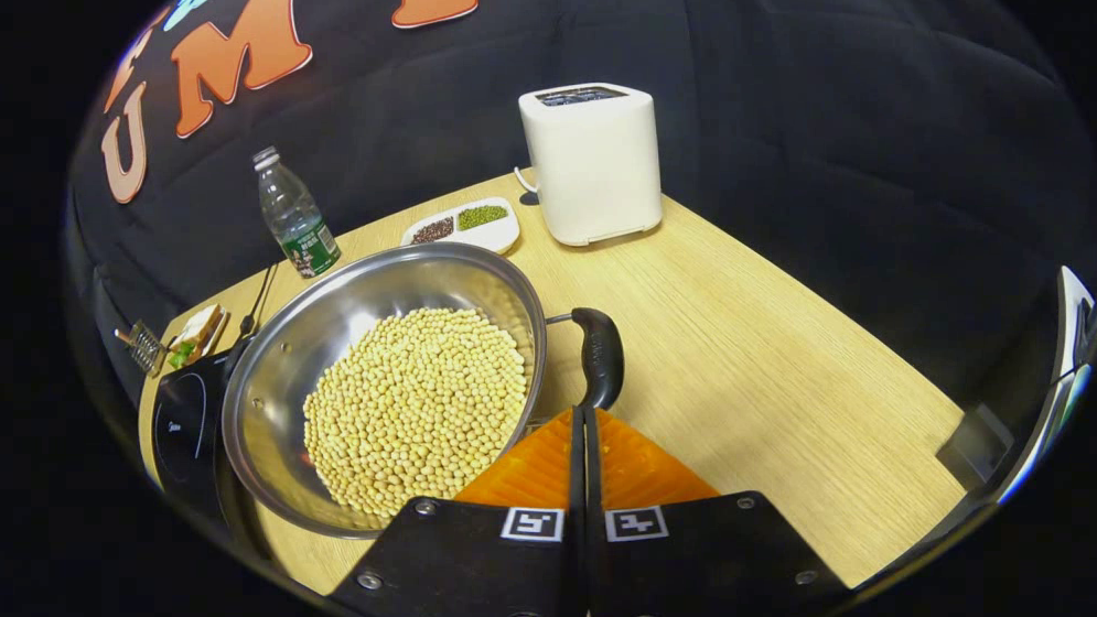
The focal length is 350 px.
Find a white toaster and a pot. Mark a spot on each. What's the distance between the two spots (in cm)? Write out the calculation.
White toaster: pixel (592, 163), depth ≈ 30.1 cm
Pot: pixel (313, 339), depth ≈ 23.2 cm
Gap in the image plane ≈ 29.5 cm
Depth gap = 30.1 − 23.2 = 6.9 cm
Straight-line distance = √(gap in the image plane² + depth gap²) = √(29.5² + 6.9²) = 30.3 cm
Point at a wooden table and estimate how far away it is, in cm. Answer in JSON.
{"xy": [754, 350], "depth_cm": 21.3}
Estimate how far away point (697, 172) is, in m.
0.816
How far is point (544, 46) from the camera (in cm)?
58.3
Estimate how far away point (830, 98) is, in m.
0.446
